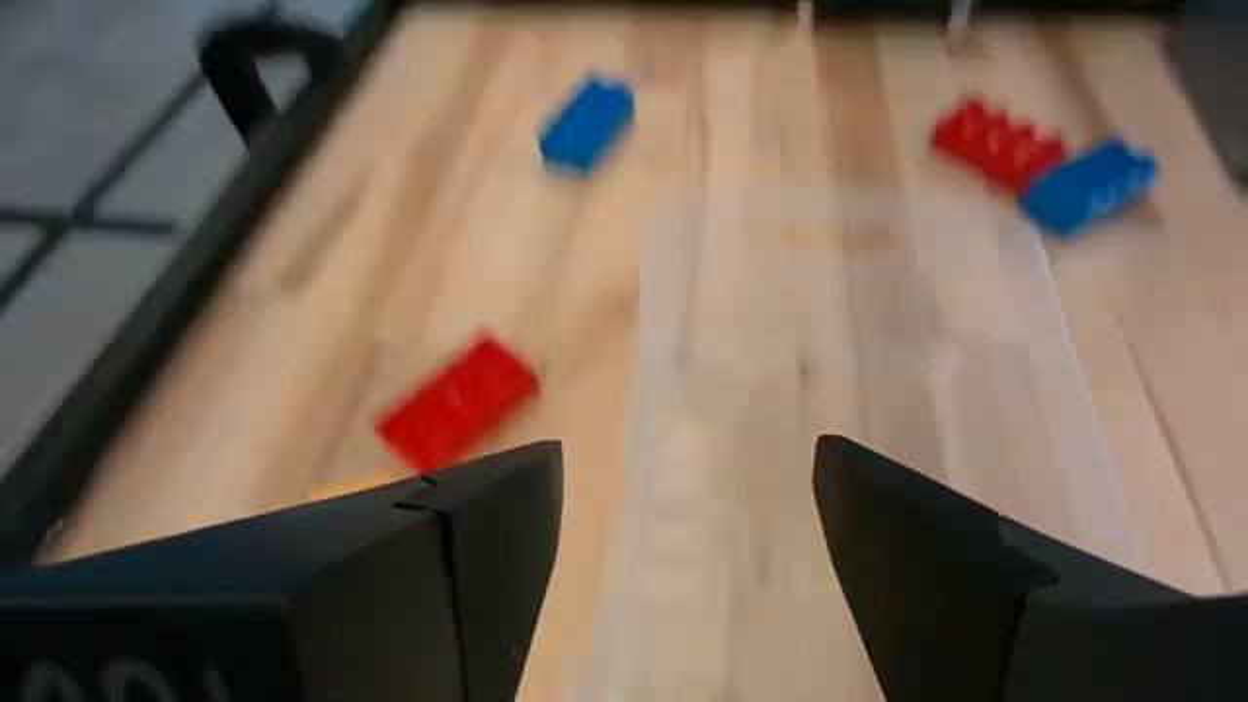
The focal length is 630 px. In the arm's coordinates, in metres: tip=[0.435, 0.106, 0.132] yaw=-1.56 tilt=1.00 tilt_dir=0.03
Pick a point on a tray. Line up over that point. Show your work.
Tray: at (857, 390)
Where the gripper would land: (679, 653)
Offset right in the picture ≈ 0.084 m
Offset up in the picture ≈ 0.105 m
Picture right, in the arm's axes = (cos(yaw), sin(yaw)) = (cos(-1.56), sin(-1.56)) = (0.011, -1.000)
Picture up, in the arm's axes = (-sin(yaw), cos(yaw)) = (1.000, 0.011)
Move = offset right × picture right + offset up × picture up = 0.084 × (0.011, -1.000) + 0.105 × (1.000, 0.011) = (0.106, -0.083) m
Goal = tip + move = (0.435, 0.106) + (0.106, -0.083) = (0.541, 0.023) m
Length of the move = √(0.106² + (-0.083)²) = 0.135 m
Lined up already (within 0.02 m)? 0.135 ≥ 0.02, so no
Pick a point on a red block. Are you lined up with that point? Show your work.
Red block: at (459, 398)
Where the gripper would land: (679, 653)
Offset right in the picture ≈ -0.087 m
Offset up in the picture ≈ 0.095 m
Picture right, in the arm's axes = (cos(yaw), sin(yaw)) = (cos(-1.56), sin(-1.56)) = (0.011, -1.000)
Picture up, in the arm's axes = (-sin(yaw), cos(yaw)) = (1.000, 0.011)
Move = offset right × picture right + offset up × picture up = -0.087 × (0.011, -1.000) + 0.095 × (1.000, 0.011) = (0.094, 0.088) m
Goal = tip + move = (0.435, 0.106) + (0.094, 0.088) = (0.529, 0.194) m
Length of the move = √(0.094² + 0.088²) = 0.129 m
Lined up (within 0.02 m)? 0.129 ≥ 0.02, so no
